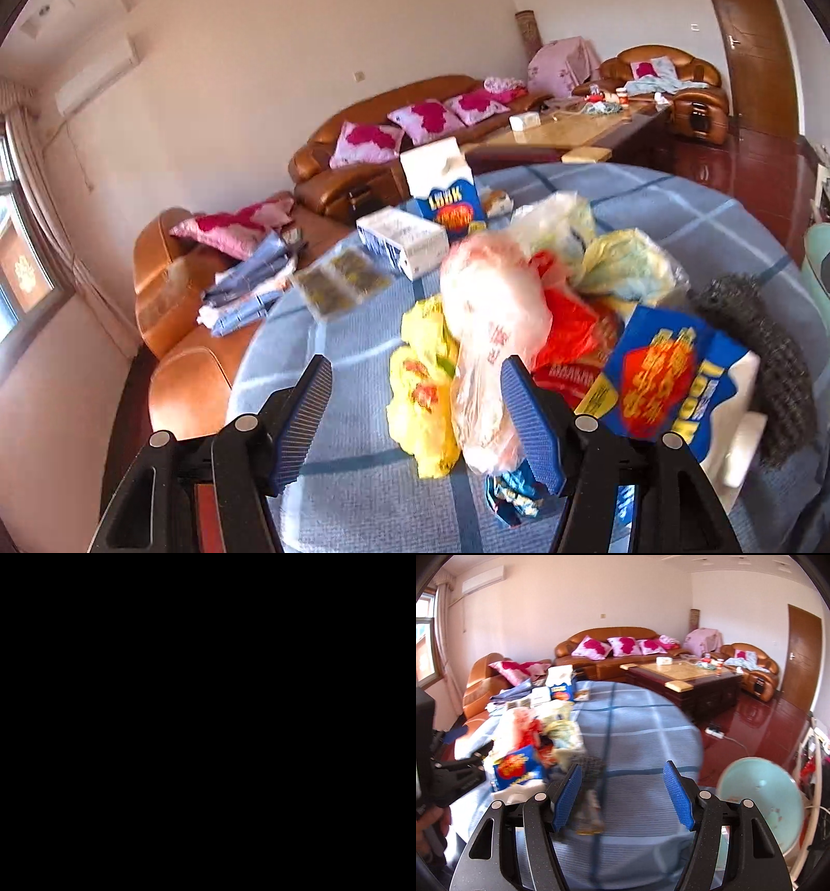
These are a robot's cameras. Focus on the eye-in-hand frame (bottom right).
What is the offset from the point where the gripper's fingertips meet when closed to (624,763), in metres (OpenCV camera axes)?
(0.005, 0.024, 0.113)

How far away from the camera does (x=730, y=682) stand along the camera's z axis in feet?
4.266

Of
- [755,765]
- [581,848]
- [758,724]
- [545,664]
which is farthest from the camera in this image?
[545,664]

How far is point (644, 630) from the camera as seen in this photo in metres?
2.594

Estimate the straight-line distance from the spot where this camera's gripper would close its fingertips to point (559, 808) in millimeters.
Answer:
69

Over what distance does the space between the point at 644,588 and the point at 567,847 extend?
3770 millimetres

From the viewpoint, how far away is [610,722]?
13.80 inches

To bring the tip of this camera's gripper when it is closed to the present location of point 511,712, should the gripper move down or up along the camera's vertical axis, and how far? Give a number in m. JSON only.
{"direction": "up", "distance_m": 0.057}

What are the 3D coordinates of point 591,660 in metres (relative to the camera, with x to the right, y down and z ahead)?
(-0.388, -0.857, 1.983)

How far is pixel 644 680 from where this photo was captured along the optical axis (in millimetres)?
1276

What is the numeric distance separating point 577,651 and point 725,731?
206.7cm

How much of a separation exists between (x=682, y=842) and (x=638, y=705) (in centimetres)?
32.5

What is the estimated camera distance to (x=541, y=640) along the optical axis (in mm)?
2151

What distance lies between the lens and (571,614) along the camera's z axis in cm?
216.1

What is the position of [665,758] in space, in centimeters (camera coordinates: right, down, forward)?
(7.0, 5.4, 24.1)

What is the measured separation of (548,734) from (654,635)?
3.037 m

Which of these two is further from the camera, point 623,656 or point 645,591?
point 645,591

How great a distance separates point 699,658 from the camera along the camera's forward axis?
5.469 feet

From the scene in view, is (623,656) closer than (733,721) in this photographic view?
No

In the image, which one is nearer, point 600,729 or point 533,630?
point 600,729

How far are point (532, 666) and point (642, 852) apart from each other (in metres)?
2.032

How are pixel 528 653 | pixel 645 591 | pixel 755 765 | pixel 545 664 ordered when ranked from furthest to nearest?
pixel 645 591 > pixel 528 653 > pixel 545 664 > pixel 755 765

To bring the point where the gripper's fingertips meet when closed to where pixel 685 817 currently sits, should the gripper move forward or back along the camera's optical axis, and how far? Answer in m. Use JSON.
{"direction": "back", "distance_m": 0.062}

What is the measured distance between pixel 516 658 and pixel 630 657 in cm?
190.5

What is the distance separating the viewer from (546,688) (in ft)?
1.495

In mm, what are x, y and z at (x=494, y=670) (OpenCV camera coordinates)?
(-1263, -549, 1163)

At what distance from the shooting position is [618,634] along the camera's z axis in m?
2.381
